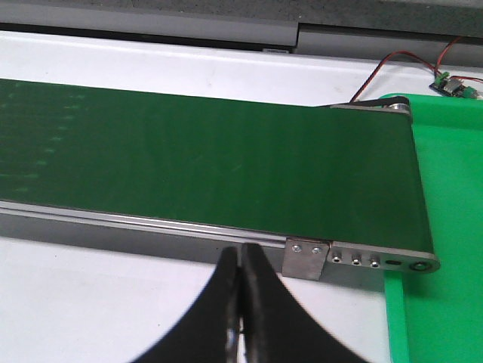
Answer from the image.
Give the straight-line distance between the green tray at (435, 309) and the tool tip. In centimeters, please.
26.6 centimetres
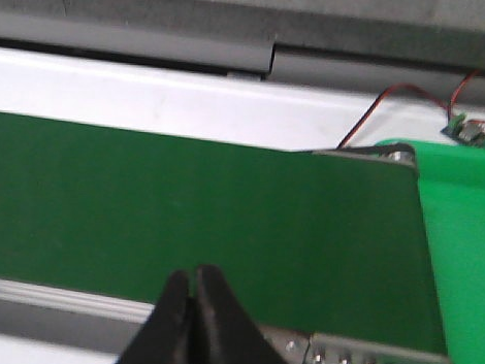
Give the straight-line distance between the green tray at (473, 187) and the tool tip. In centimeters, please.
42.5 centimetres
